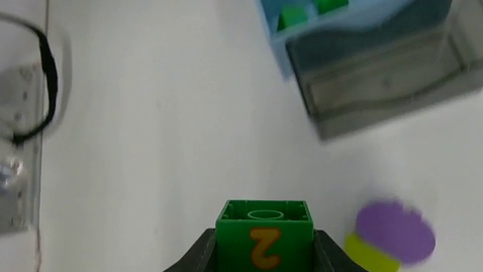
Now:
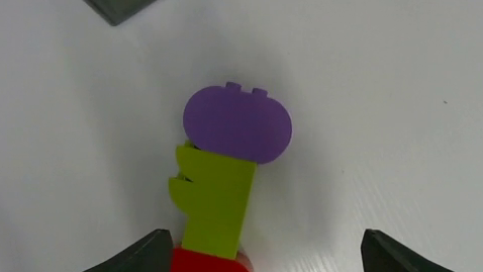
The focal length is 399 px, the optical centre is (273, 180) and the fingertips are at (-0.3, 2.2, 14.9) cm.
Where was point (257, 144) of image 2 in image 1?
[407, 249]
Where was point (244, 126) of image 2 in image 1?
[399, 235]
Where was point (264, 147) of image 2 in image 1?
[411, 252]
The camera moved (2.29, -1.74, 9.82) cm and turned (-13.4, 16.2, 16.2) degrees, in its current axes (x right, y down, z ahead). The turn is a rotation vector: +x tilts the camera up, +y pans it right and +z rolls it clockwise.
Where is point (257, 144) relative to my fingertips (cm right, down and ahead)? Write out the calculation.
In image 1: (407, 249)
Lens distortion: small
With the camera's turn undone = (407, 249) rotated by (13.4, -16.2, -16.2) degrees = (290, 132)
Shift in x = 290 - 257 = 33 px
Pixels from centre = 290 - 273 = 17 px
Depth = (focal length × move right - pixels from centre × move ahead) / shift = (399 × 2.29 - 17 × 9.82) / 33 = (913.71 - 166.94) / 33 = 746.77 / 33 = 22.6 cm
Right of the camera = (x - centre x) × depth / focal length = (257 - 273) × 22.6 / 399 = -0.9 cm
Down from the camera = (y - centre y) × depth / focal length = (144 - 180) × 22.6 / 399 = -2.0 cm
Offset = (right, down, depth) - fingertips = (-0.9, -2.0, 22.6) - (-0.3, 2.2, 14.9) = (-0.6, -4.2, 7.7) cm
Would the fingertips close on that exact spot? no
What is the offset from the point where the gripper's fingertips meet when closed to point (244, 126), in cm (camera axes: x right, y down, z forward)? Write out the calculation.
In image 1: (399, 235)
Lens distortion: small
With the camera's turn undone = (399, 235) rotated by (13.4, -16.2, -16.2) degrees = (280, 121)
Shift in x = 280 - 244 = 36 px
Pixels from centre = 280 - 273 = 7 px
Depth = (focal length × move right - pixels from centre × move ahead) / shift = (399 × 2.29 - 7 × 9.82) / 36 = (913.71 - 68.74) / 36 = 844.97 / 36 = 23.5 cm
Right of the camera = (x - centre x) × depth / focal length = (244 - 273) × 23.5 / 399 = -1.7 cm
Down from the camera = (y - centre y) × depth / focal length = (126 - 180) × 23.5 / 399 = -3.2 cm
Offset = (right, down, depth) - fingertips = (-1.7, -3.2, 23.5) - (-0.3, 2.2, 14.9) = (-1.4, -5.4, 8.6) cm
Would the fingertips close on that exact spot? no
